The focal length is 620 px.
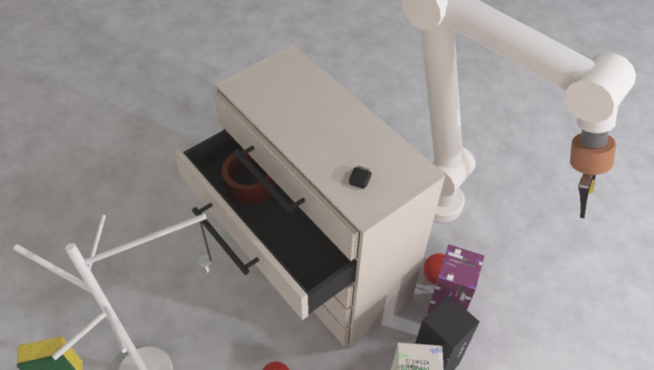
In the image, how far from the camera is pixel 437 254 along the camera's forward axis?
1.339 meters

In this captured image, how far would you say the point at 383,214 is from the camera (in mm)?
947

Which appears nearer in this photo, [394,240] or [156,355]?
[394,240]

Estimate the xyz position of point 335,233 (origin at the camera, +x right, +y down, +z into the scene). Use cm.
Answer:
(1.3, 7.7, 98.6)

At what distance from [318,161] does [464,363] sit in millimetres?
551

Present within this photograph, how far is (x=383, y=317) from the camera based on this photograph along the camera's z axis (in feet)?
4.212

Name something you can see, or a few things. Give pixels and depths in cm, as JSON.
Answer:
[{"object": "box", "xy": [457, 277], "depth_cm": 114.6}, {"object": "plug", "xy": [360, 176], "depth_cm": 97.5}]

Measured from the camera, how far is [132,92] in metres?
1.711

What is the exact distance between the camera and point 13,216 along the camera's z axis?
4.775 feet

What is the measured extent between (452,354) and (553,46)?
552 mm

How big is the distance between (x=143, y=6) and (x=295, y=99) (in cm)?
107.5

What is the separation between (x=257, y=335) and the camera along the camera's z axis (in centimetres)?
128.4

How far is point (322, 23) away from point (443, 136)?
776mm

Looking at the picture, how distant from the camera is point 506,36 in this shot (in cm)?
104.0

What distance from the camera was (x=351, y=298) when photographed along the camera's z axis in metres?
1.110

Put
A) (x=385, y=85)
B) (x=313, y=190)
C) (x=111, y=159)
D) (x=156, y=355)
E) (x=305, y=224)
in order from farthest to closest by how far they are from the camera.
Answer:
(x=385, y=85) → (x=111, y=159) → (x=156, y=355) → (x=305, y=224) → (x=313, y=190)

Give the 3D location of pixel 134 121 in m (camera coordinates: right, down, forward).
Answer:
(-0.510, -0.169, 1.645)
